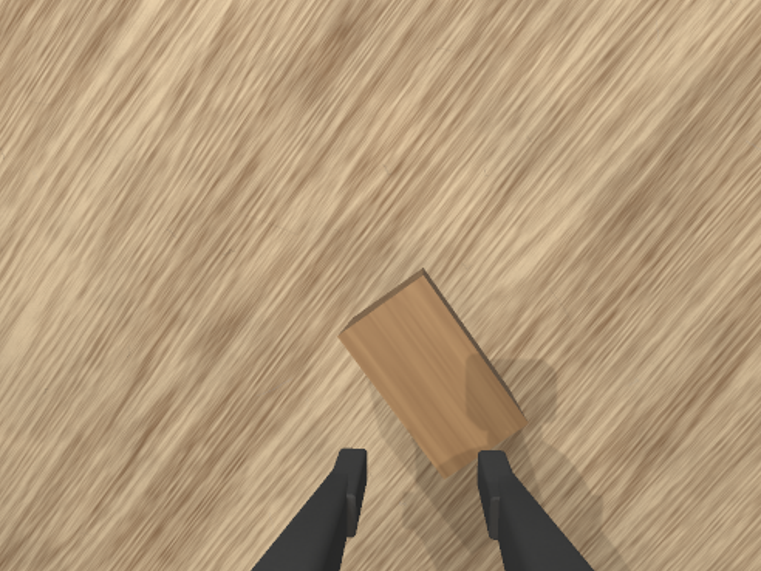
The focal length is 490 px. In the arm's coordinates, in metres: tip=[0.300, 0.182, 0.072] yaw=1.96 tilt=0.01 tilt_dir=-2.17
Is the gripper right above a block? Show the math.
Block: pixel (432, 373)
Spot straight below the gripper: (422, 393)
Offset right in the picture ≈ 0.003 m
Offset up in the picture ≈ 0.007 m
Picture right, in the arm's axes = (cos(yaw), sin(yaw)) = (cos(1.96), sin(1.96)) = (-0.379, 0.925)
Picture up, in the arm's axes = (-sin(yaw), cos(yaw)) = (-0.925, -0.379)
Move = offset right × picture right + offset up × picture up = 0.003 × (-0.379, 0.925) + 0.007 × (-0.925, -0.379) = (-0.008, 0.000) m
New position = tip + move = (0.300, 0.182) + (-0.008, 0.000) = (0.292, 0.182) m
Length of the move = √((-0.008)² + 0.000²) = 0.008 m
Lined up (within 0.02 m)? 0.008 < 0.02, so yes
